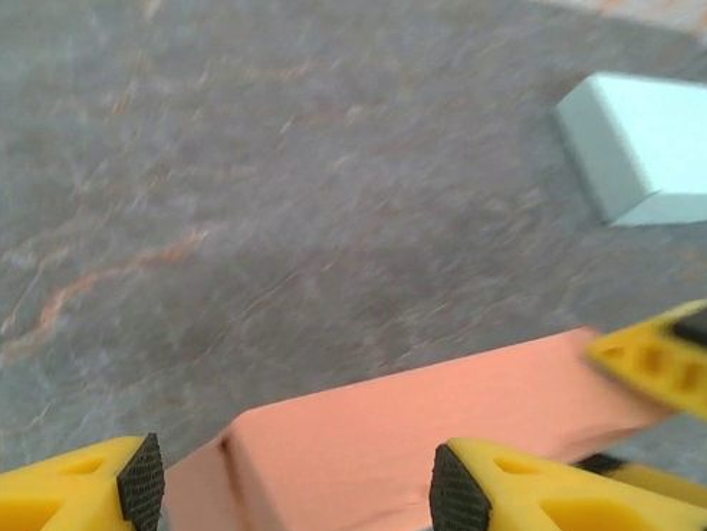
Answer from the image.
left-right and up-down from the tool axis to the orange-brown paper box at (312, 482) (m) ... 0.004 to the right / 0.039 down
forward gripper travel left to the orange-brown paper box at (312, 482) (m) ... 0.031
